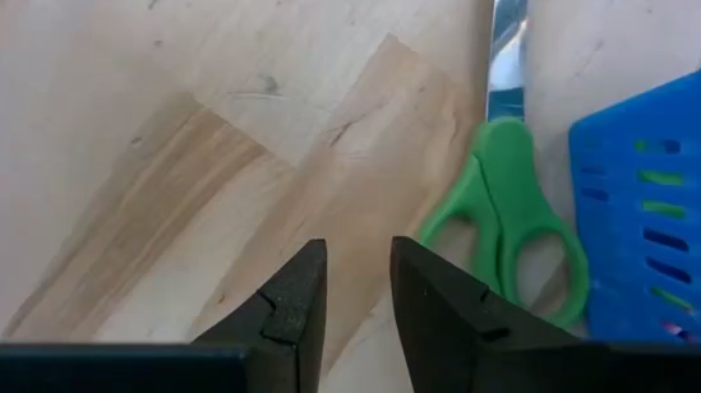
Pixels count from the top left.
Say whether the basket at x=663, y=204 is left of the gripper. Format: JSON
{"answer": false}
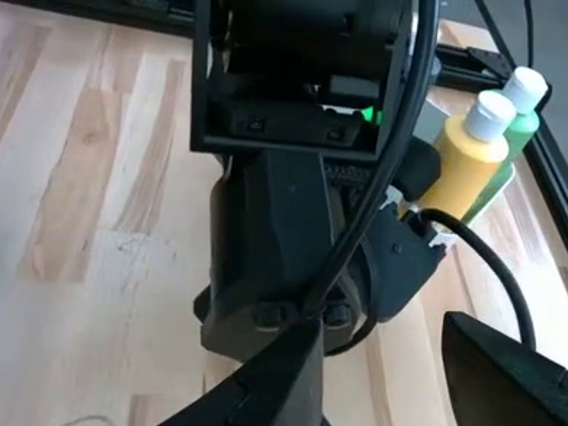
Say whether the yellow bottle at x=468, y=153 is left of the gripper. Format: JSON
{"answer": false}
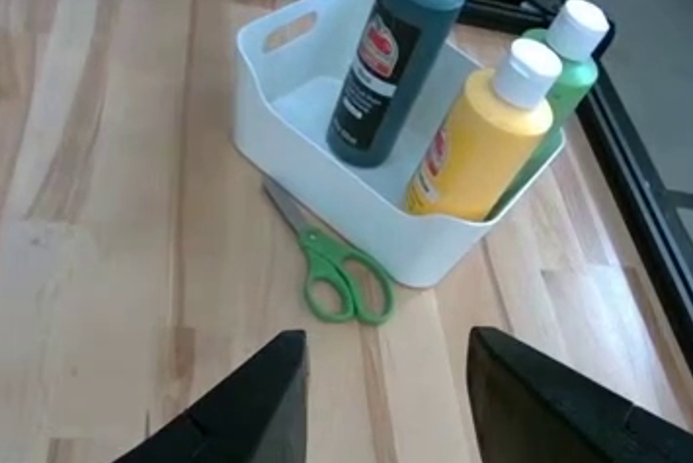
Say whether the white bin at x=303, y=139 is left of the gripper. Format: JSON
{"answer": true}
